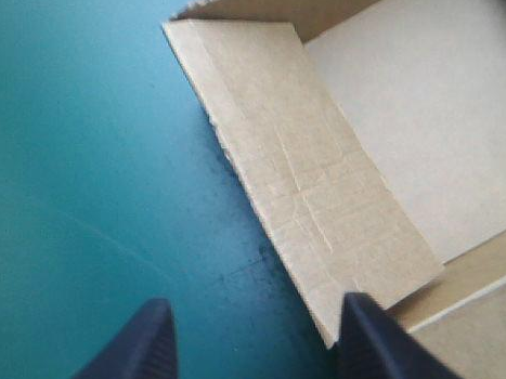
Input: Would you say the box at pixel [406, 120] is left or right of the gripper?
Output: right
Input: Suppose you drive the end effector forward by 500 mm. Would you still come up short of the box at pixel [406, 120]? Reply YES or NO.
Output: NO
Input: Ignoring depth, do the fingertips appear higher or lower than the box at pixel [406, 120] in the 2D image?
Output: lower
